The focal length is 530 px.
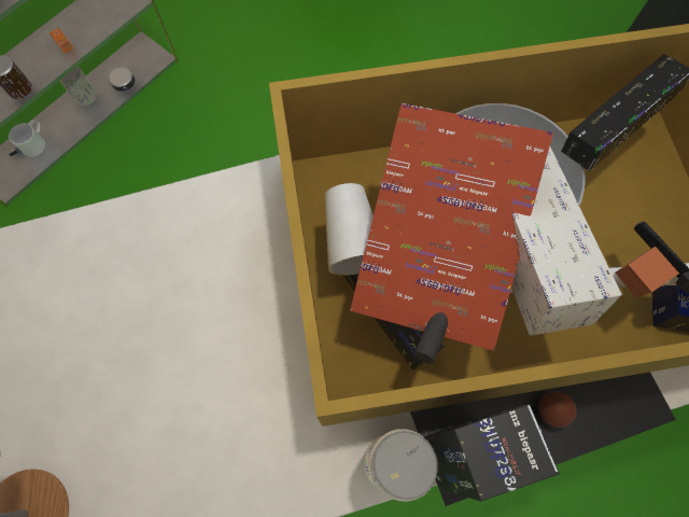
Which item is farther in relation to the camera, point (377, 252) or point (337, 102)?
point (337, 102)

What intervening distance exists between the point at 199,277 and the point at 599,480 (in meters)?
1.312

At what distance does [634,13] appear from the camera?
2.072 metres

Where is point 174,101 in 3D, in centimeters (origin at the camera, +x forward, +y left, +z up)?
(192.1, 61.5, 56.7)

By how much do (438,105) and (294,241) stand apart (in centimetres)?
30.9

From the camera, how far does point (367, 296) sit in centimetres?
60.4

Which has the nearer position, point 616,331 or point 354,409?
point 354,409

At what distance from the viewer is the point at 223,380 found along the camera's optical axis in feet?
2.287

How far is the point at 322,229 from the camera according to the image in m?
0.770

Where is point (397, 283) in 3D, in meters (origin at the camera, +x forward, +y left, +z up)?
(0.597, -0.059, -0.028)

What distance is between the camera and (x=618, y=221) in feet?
2.551

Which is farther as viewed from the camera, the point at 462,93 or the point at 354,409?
the point at 462,93

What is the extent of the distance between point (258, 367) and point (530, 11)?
1.937 metres

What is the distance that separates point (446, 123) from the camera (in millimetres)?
582

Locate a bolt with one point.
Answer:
(685, 274)

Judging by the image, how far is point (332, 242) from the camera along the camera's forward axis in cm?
64.0

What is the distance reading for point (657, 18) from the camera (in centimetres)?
164.7

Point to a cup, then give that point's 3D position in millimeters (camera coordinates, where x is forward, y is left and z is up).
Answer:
(347, 227), at (633, -3, 36)

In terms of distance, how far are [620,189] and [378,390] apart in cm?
46.4

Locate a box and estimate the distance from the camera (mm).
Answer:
(559, 261), 541 mm

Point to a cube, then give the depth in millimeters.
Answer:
(646,273), 600 millimeters
